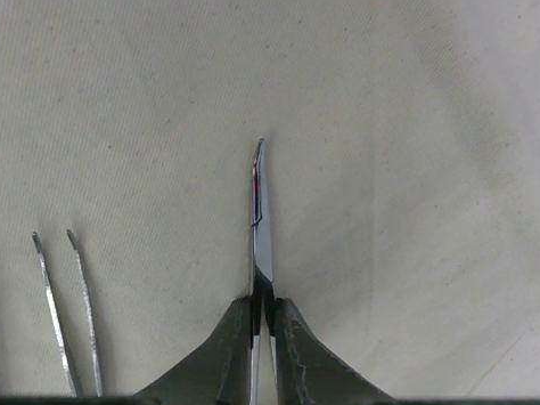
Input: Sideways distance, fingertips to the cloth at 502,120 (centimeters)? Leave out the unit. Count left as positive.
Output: -6.8
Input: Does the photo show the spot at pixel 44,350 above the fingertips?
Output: No
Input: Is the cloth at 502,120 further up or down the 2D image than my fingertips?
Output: Up
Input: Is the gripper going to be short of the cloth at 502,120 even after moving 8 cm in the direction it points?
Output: No
